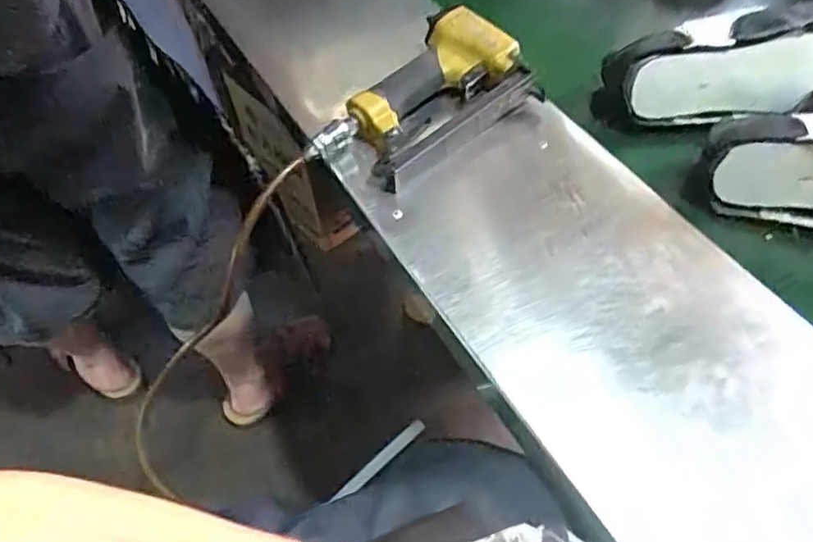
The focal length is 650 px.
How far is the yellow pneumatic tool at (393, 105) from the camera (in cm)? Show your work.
Opposite edges: (312, 160), (466, 5)
True span across the view ≈ 20.3 cm
Span in pixels = √((466 - 312)² + (160 - 5)²) = 218 px
Depth = focal length · true span / span in pixels = 650 · 20.3 / 218 = 60.5 cm
